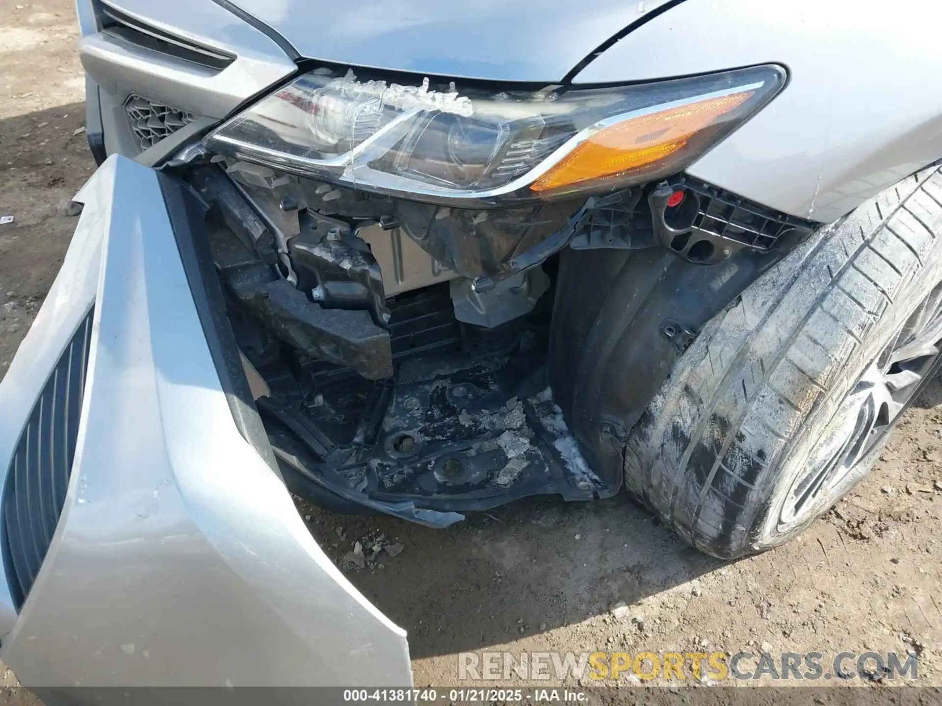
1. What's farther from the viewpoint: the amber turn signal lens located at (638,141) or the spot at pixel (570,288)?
the spot at pixel (570,288)
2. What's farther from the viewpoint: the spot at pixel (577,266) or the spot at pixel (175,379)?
the spot at pixel (577,266)
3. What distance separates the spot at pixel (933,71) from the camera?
about 102.1 centimeters
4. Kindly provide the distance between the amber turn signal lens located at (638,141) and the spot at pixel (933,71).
about 34.4 centimeters
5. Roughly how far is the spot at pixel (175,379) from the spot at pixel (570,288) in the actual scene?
about 57.3 centimeters
